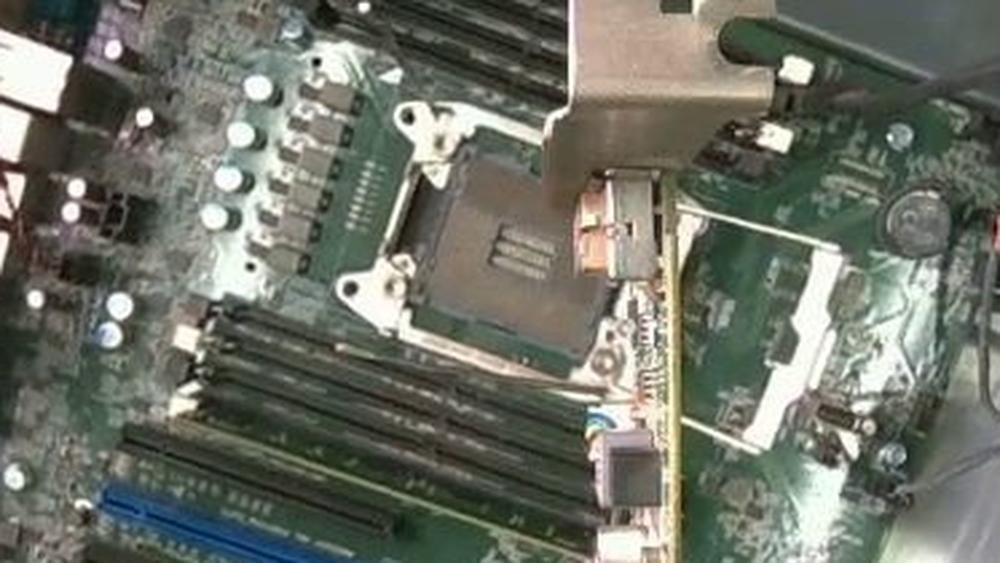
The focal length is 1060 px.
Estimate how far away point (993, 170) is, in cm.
33.4
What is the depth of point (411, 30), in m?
0.322
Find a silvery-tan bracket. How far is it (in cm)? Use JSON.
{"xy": [655, 89], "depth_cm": 12.4}
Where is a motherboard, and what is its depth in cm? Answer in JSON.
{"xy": [309, 473], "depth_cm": 33.6}
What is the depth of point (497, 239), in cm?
33.0
